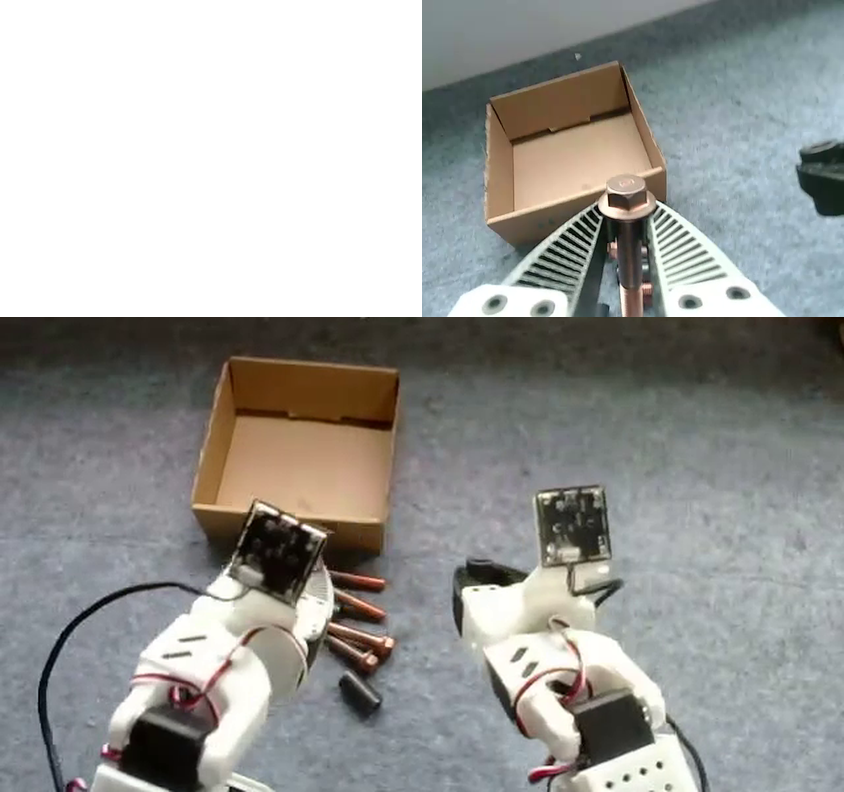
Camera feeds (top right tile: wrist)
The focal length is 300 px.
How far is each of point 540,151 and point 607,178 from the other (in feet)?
0.29

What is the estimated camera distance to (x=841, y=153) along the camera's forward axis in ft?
0.47

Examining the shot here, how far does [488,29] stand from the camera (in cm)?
40.4

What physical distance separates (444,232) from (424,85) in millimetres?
252

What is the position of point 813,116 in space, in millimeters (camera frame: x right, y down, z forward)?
(196, -45, 325)

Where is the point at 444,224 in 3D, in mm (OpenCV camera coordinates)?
(-190, 67, 302)

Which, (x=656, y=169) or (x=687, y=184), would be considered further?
(x=687, y=184)

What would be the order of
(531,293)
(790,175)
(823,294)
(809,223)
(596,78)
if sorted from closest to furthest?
(531,293) → (823,294) → (809,223) → (790,175) → (596,78)

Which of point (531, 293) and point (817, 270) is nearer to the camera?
point (531, 293)

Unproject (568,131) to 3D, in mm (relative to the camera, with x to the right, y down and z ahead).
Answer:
(-76, -31, 352)

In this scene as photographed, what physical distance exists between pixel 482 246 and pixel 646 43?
33.4 centimetres

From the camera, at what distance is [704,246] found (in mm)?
94

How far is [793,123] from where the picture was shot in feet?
1.06

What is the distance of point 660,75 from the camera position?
1.288 feet

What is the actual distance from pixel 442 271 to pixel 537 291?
0.844 feet

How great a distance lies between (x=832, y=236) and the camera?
0.821ft

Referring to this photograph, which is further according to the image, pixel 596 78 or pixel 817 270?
pixel 596 78

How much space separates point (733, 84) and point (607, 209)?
0.30 m

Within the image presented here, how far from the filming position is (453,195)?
1.057ft

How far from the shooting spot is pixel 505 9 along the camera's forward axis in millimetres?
391

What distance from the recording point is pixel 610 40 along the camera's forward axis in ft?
1.48

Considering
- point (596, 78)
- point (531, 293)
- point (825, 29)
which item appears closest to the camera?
point (531, 293)

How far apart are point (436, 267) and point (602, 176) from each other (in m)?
0.18
